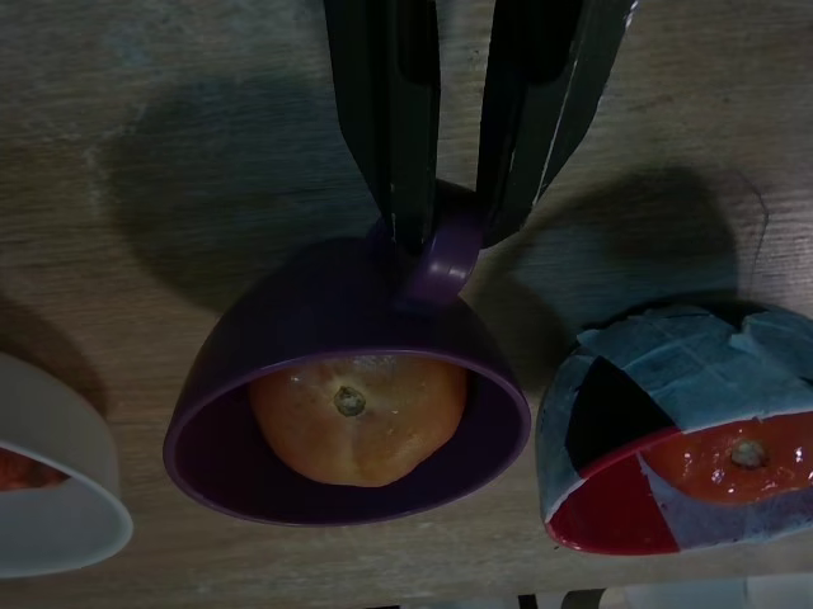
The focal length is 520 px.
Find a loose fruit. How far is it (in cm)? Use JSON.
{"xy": [355, 419], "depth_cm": 15.0}
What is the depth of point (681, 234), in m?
0.198
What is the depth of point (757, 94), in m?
0.162
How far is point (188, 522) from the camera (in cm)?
31.3
